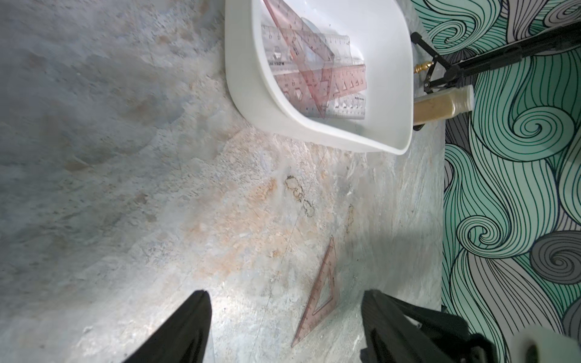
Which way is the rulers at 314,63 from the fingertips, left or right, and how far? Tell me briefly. Close to 0.031 metres right.
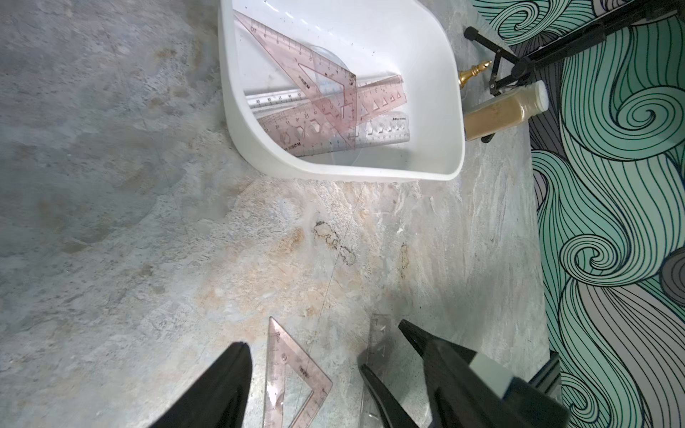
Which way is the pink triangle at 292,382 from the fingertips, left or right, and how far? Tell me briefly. Close to 0.037 metres left.
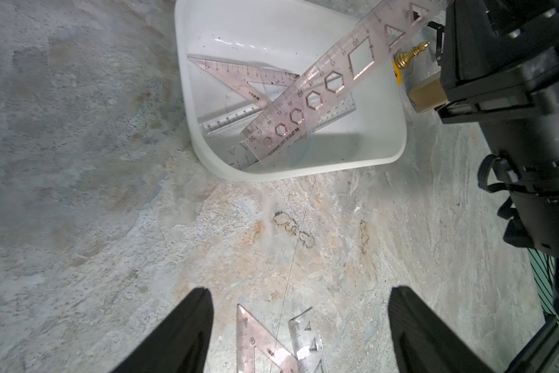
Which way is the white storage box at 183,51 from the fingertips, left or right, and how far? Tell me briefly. Close to 0.081 metres left.
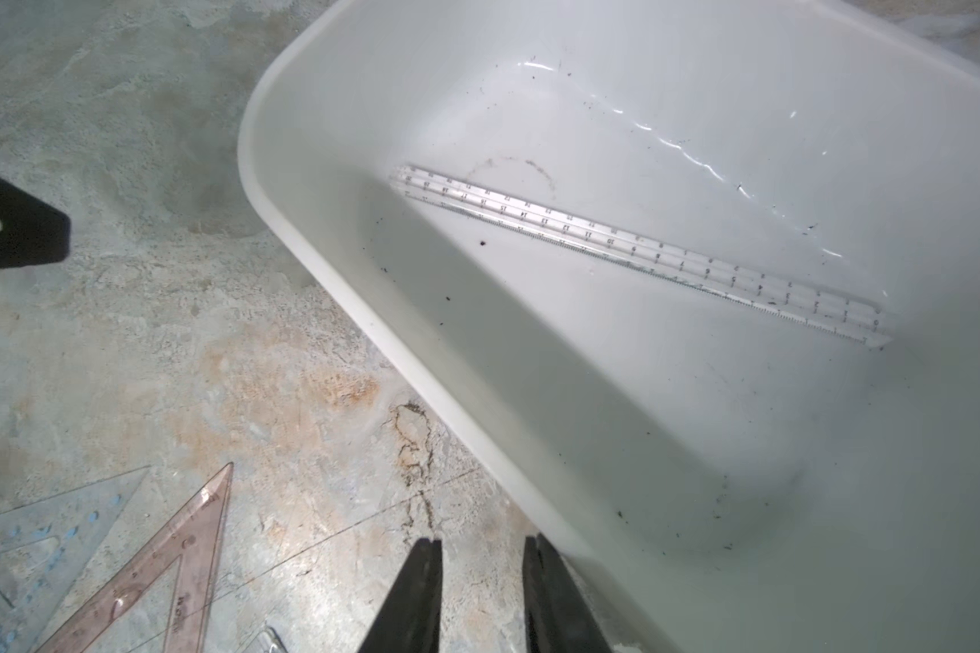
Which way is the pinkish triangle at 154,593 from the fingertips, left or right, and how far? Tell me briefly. Close to 0.135 metres left.
